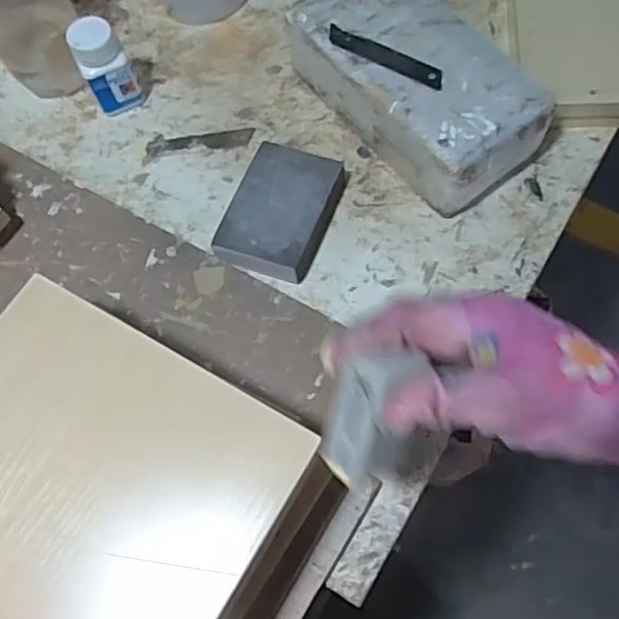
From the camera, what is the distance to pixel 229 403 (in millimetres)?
338

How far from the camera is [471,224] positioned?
1.591 ft

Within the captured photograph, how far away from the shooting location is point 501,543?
47.28 inches

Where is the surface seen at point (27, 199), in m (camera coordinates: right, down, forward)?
(-0.226, -0.088, 0.513)

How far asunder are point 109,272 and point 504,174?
31.0cm

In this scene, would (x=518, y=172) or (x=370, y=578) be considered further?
(x=518, y=172)

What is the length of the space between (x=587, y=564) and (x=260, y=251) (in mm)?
1021

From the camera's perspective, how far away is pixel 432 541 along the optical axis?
3.922ft

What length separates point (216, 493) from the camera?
1.044ft

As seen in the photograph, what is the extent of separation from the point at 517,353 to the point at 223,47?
1.442ft

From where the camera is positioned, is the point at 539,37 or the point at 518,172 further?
the point at 539,37

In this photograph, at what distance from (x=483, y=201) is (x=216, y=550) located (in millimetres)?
326

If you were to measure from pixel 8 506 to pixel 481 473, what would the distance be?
3.429 feet

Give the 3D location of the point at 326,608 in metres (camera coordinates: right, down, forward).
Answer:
(0.030, 0.542, 1.158)

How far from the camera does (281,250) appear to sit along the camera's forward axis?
1.511 ft

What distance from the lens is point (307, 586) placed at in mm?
382

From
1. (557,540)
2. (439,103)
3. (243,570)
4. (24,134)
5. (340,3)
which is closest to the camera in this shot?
(243,570)

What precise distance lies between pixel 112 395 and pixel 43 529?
0.073m

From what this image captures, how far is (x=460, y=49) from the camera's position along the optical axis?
475 millimetres

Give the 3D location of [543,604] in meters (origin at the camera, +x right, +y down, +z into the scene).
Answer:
(0.432, 0.543, 1.177)

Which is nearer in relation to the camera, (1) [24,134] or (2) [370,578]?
(2) [370,578]

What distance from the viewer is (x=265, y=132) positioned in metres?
0.537

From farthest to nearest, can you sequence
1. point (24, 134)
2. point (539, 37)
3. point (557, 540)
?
point (557, 540)
point (539, 37)
point (24, 134)
